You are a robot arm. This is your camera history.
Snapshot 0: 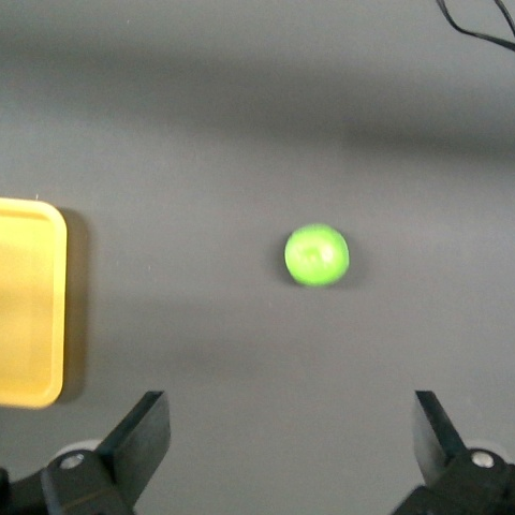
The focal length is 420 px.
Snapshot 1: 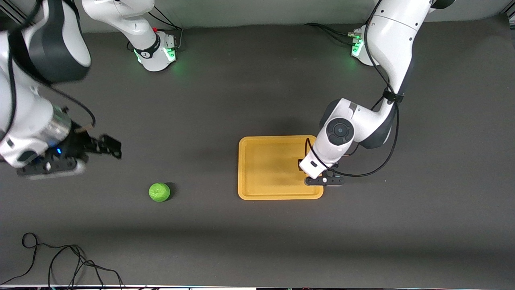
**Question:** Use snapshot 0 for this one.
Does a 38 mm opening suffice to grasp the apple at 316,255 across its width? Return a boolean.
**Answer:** false

